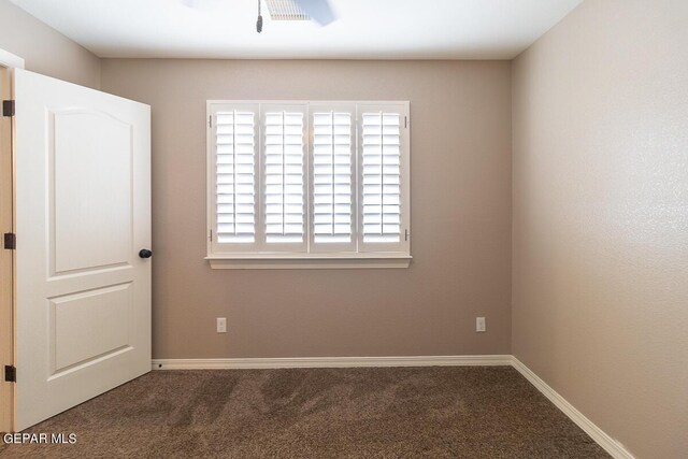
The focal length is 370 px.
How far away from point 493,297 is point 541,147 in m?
1.28

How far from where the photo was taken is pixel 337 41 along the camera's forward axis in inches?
109

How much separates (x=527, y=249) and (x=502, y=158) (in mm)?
801

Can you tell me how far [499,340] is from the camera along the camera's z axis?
3.17 m

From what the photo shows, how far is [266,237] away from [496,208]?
1963 millimetres

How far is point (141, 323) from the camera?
2932 millimetres

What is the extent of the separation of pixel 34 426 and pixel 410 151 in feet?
10.5

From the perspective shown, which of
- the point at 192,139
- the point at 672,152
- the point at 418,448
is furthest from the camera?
the point at 192,139

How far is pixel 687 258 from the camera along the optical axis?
1614 millimetres

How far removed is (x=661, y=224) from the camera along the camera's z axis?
173 cm

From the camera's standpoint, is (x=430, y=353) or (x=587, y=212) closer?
(x=587, y=212)

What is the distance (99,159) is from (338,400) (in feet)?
7.88

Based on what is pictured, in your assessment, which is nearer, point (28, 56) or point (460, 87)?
point (28, 56)

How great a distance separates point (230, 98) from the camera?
307cm

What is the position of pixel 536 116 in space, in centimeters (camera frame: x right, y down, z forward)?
(145, -85, 277)

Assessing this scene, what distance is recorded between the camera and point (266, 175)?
3.02 metres

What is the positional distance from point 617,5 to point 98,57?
3.67 meters

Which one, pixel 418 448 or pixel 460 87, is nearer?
pixel 418 448

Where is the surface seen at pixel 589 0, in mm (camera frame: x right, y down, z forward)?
(1459, -1360, 2188)

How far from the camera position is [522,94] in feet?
9.70

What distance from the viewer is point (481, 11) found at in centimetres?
238

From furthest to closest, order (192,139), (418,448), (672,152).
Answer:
(192,139)
(418,448)
(672,152)

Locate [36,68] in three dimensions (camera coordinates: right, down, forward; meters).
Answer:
(-2.07, -1.08, 2.48)
